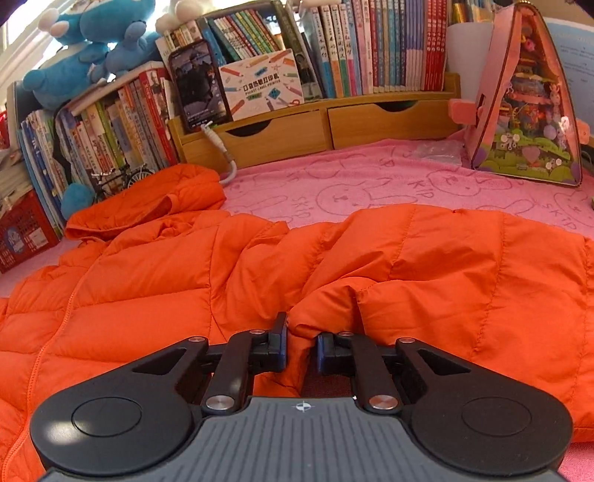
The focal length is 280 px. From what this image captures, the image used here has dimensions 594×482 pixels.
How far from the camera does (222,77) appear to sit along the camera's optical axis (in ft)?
1.112

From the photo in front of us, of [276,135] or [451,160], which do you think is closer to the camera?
[451,160]

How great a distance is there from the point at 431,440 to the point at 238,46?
530mm

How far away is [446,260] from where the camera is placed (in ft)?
0.345

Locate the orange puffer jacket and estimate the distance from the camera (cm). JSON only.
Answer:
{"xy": [167, 282], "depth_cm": 18.1}

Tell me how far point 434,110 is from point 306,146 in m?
0.223

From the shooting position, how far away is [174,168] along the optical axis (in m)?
0.392

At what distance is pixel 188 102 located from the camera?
38.2cm

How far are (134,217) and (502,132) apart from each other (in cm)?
47.3

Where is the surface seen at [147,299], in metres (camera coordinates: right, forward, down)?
(-0.113, 0.177, 0.032)

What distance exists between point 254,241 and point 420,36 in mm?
460

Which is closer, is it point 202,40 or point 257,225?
point 257,225

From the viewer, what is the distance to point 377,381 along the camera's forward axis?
0.216 ft

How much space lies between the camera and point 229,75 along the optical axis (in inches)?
13.36

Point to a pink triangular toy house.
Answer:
[527, 111]

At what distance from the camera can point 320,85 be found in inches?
15.59

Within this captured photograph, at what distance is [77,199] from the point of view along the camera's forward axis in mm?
391

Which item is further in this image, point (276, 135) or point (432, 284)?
point (276, 135)

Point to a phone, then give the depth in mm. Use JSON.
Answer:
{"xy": [199, 85], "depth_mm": 373}

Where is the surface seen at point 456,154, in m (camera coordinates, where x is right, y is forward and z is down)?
(0.210, 0.322, -0.139)
